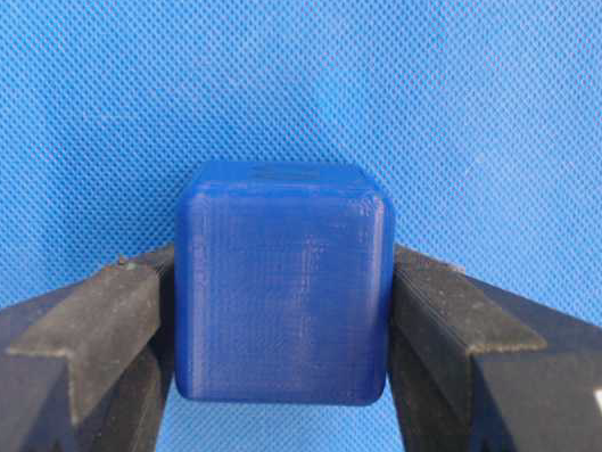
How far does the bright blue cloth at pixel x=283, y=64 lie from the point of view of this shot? Roughly 0.154 metres.
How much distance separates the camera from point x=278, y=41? Roughly 0.153 metres.
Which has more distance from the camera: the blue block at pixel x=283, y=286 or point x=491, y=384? The blue block at pixel x=283, y=286.
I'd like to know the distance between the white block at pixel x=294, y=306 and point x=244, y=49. I can't see the white block here.
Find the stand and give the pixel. There isn't a stand in this view.
